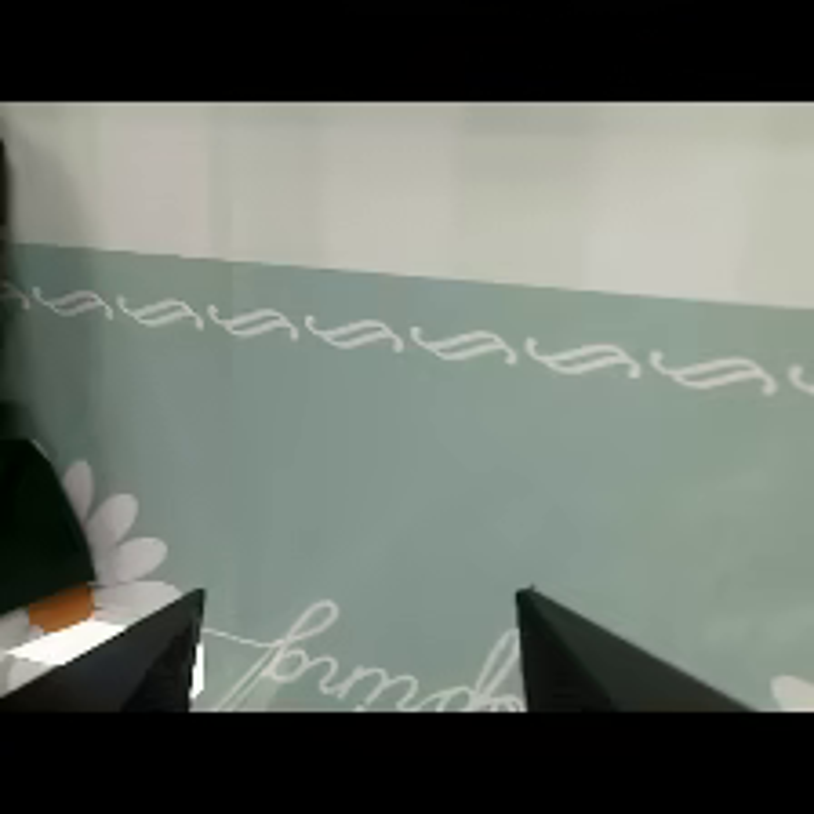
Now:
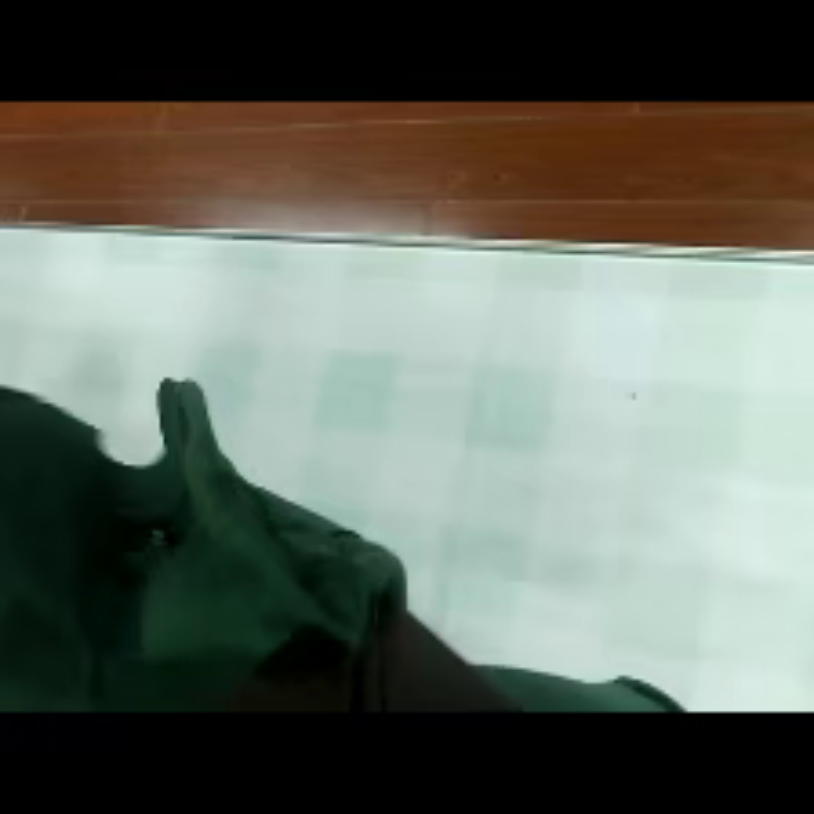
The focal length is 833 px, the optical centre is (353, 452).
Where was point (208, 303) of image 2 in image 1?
out of view
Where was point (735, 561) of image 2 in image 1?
out of view
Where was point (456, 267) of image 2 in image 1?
out of view
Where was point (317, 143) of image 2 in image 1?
out of view
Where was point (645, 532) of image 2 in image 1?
out of view
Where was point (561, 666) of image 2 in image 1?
out of view
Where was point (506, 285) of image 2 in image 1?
out of view
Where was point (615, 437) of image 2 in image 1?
out of view
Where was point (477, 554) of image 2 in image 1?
out of view
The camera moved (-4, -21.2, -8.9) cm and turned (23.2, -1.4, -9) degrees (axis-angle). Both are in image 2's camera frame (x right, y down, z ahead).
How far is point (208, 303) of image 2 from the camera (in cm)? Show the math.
In image 1: out of view, so can't triangulate
Depth ≈ 45.6 cm
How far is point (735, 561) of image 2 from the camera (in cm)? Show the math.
In image 1: out of view, so can't triangulate
Depth ≈ 34.1 cm
